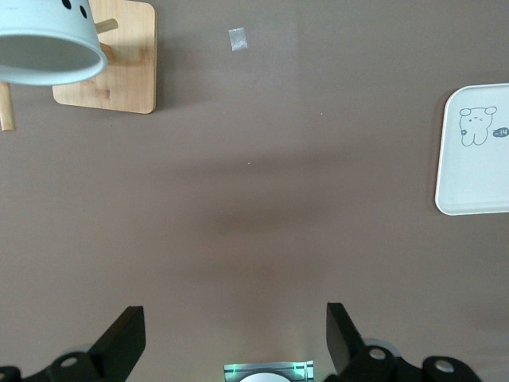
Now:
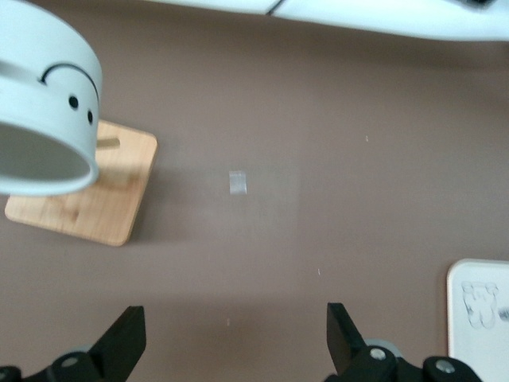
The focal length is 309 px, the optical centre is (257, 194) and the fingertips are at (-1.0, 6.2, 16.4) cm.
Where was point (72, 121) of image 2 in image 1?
[71, 20]
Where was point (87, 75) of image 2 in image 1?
out of view
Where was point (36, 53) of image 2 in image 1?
out of view
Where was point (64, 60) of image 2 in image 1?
out of view
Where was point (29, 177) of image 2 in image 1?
[57, 69]
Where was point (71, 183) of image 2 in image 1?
[90, 68]
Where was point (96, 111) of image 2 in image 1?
[86, 4]
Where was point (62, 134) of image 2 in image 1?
[67, 34]
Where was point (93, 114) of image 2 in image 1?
[85, 7]
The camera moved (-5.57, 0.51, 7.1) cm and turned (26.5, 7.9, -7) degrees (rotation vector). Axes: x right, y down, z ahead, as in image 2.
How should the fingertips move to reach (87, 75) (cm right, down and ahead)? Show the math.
Same point in image 1: out of view, so can't triangulate
Depth ≈ 19.8 cm
Right of the camera = (x − centre x) × depth / focal length = (87 − 257) × 19.8 / 309 = -10.9 cm
Down from the camera = (y − centre y) × depth / focal length = (75 − 194) × 19.8 / 309 = -7.6 cm
Offset = (right, down, depth) − fingertips = (-10.9, -7.6, 19.8) − (-1.0, 6.2, 16.4) = (-9.9, -13.8, 3.4) cm
If I closed now, would that point be between the fingertips? no
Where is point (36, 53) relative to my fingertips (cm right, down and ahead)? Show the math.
Same point in image 1: out of view, so can't triangulate
Depth ≈ 16.9 cm
Right of the camera = (x − centre x) × depth / focal length = (36 − 257) × 16.9 / 309 = -12.1 cm
Down from the camera = (y − centre y) × depth / focal length = (53 − 194) × 16.9 / 309 = -7.7 cm
Offset = (right, down, depth) − fingertips = (-12.1, -7.7, 16.9) − (-1.0, 6.2, 16.4) = (-11.1, -13.9, 0.5) cm
If I closed now, would that point be between the fingertips? no
